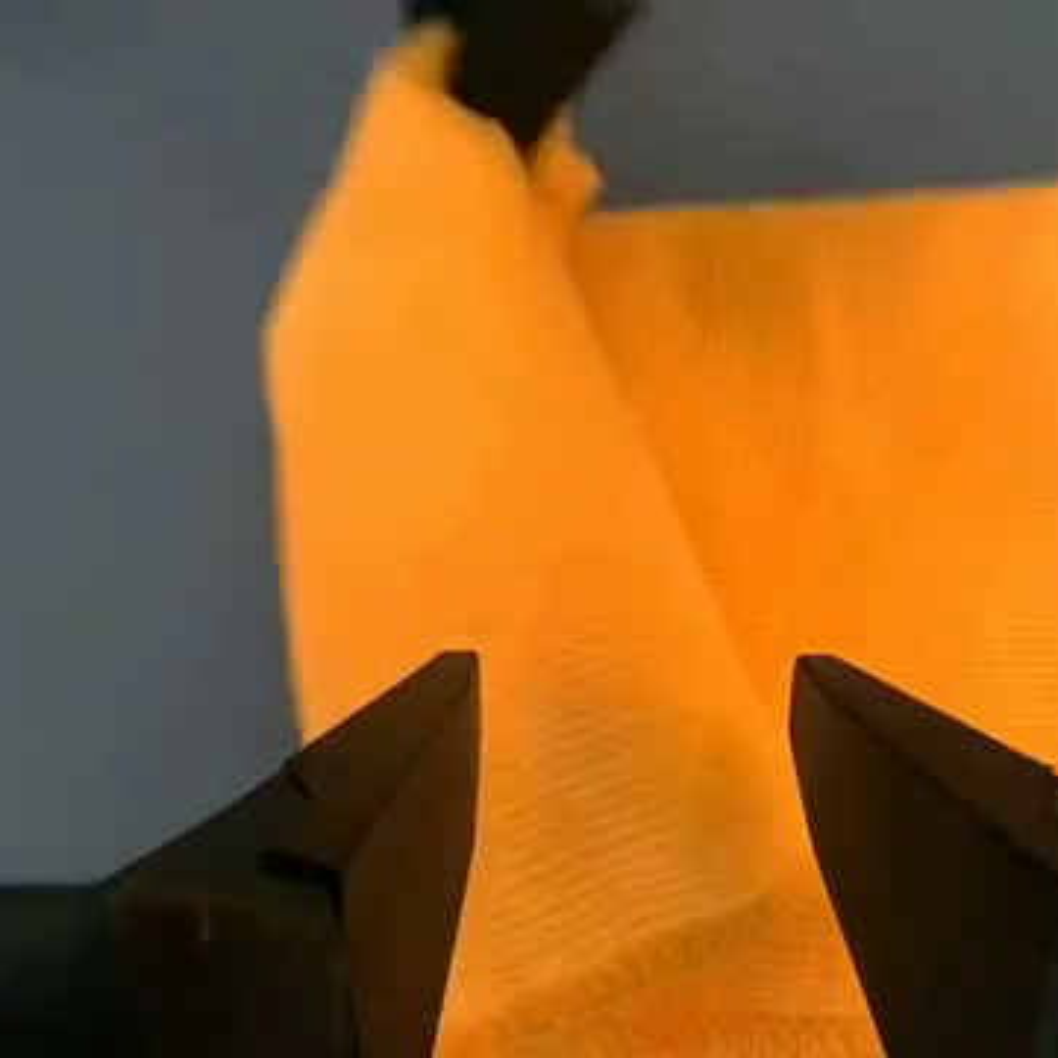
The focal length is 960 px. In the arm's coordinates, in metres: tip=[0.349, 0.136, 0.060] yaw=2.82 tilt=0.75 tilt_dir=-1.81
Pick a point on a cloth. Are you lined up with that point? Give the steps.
Cloth: pixel (1018, 442)
Spot straight below the gripper: (638, 737)
Offset right in the picture ≈ 0.071 m
Offset up in the picture ≈ 0.056 m
Picture right, in the arm's axes = (cos(yaw), sin(yaw)) = (cos(2.82), sin(2.82)) = (-0.949, 0.316)
Picture up, in the arm's axes = (-sin(yaw), cos(yaw)) = (-0.316, -0.949)
Move = offset right · picture right + offset up · picture up = 0.071 · (-0.949, 0.316) + 0.056 · (-0.316, -0.949) = (-0.085, -0.031) m
Goal = tip + move = (0.349, 0.136) + (-0.085, -0.031) = (0.264, 0.105) m
Distance to move = √((-0.085)² + (-0.031)²) = 0.090 m
Lined up (within 0.02 m)? 0.090 ≥ 0.02, so no
